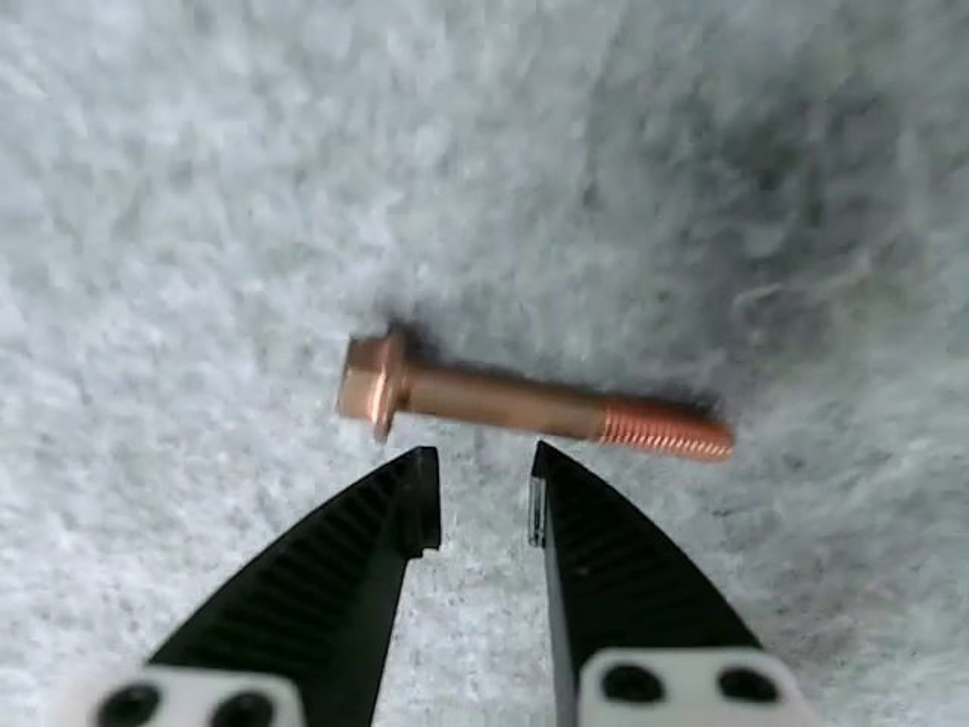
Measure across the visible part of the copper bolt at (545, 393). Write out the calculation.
Real size ≈ 7.1 cm
Opposite edges: (341, 379), (696, 404)
Size in the image = sqrt((696 - 341)^2 + (404 - 379)^2) = 356 px
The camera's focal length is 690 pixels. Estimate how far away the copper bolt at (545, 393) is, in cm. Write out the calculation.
Depth = focal length * real size / size in the image = 690 * 7.1 / 356 = 13.8 cm
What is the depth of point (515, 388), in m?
0.131
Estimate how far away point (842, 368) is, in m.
0.135
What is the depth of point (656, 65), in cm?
10.0
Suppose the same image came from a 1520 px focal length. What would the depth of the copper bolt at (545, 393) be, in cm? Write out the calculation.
Depth = focal length * real size / size in the image = 1520 * 7.1 / 356 = 30.3 cm
